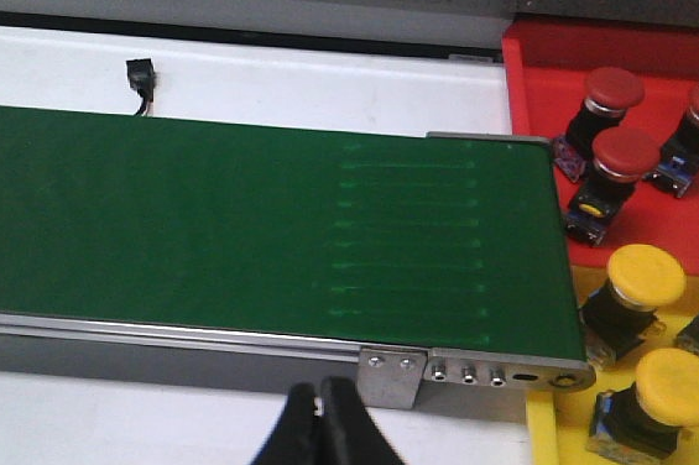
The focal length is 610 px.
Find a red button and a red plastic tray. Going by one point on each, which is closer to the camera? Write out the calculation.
Red button: pixel (614, 88), depth: about 40.0 cm
Red plastic tray: pixel (551, 53), depth: about 51.7 cm
Comparison: 40.0 < 51.7
Answer: red button
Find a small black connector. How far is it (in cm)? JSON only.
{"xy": [141, 76], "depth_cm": 50.1}
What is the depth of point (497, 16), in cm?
50.2
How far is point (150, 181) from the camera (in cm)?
35.9
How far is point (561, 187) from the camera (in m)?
0.449
